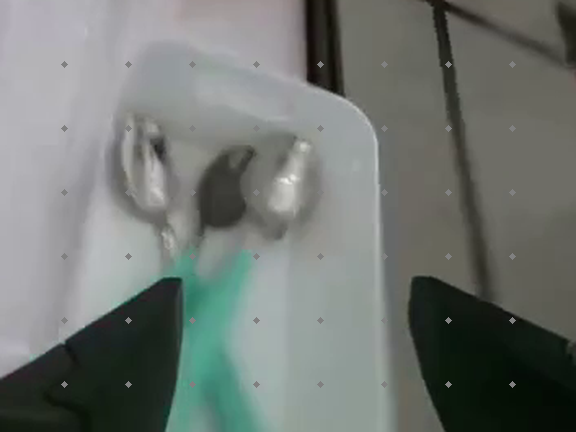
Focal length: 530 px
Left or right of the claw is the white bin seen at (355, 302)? right
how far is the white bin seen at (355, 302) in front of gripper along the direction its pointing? 129 millimeters
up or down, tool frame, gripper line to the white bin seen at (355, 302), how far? down: 78 millimeters
